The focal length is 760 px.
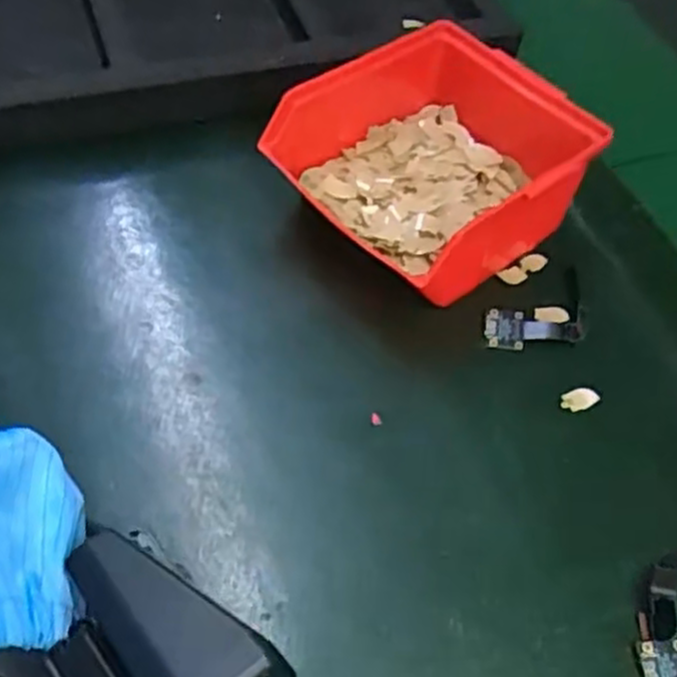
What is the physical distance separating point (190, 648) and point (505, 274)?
26.3cm

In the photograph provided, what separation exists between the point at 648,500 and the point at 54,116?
34.9 cm

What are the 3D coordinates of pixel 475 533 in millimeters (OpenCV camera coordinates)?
(57, 81, 317)

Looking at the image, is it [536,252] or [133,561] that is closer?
[133,561]

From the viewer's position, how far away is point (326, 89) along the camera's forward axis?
38.0cm

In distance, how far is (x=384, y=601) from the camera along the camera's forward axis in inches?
11.70

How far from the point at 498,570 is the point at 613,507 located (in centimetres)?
6.2

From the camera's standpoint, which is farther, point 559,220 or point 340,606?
point 559,220

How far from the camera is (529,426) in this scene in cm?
34.8

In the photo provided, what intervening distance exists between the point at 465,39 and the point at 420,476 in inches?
9.34

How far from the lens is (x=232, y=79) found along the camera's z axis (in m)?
0.428

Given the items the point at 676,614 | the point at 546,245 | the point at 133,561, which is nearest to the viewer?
the point at 133,561

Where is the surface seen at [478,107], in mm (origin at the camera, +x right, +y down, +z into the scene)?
(77, -127, 425)

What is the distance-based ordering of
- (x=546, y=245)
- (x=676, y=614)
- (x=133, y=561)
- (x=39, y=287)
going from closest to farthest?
(x=133, y=561), (x=676, y=614), (x=39, y=287), (x=546, y=245)

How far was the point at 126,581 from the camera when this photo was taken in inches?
8.42

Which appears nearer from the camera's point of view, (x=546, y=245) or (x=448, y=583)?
(x=448, y=583)

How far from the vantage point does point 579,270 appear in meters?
0.395

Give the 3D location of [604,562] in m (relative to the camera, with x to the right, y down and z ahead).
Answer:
(0.109, 0.092, 0.312)

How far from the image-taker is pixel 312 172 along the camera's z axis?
0.410 meters

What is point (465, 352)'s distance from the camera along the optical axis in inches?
14.45

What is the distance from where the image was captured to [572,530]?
321mm

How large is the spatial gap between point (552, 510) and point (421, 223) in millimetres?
158

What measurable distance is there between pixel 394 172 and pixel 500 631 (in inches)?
9.42
